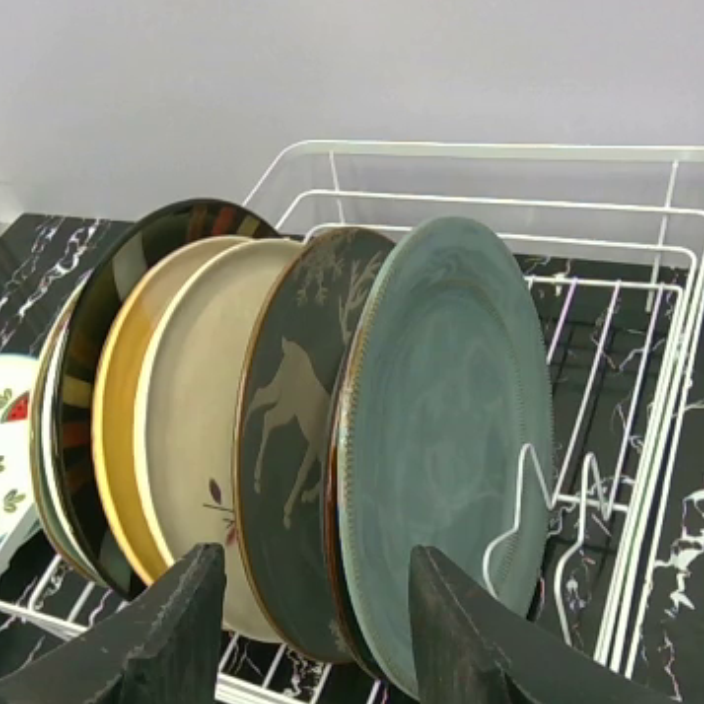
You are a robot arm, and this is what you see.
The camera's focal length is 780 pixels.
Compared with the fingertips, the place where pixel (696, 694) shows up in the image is lower.
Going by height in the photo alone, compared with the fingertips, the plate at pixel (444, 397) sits higher.
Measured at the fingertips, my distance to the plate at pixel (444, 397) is 20.4 centimetres.
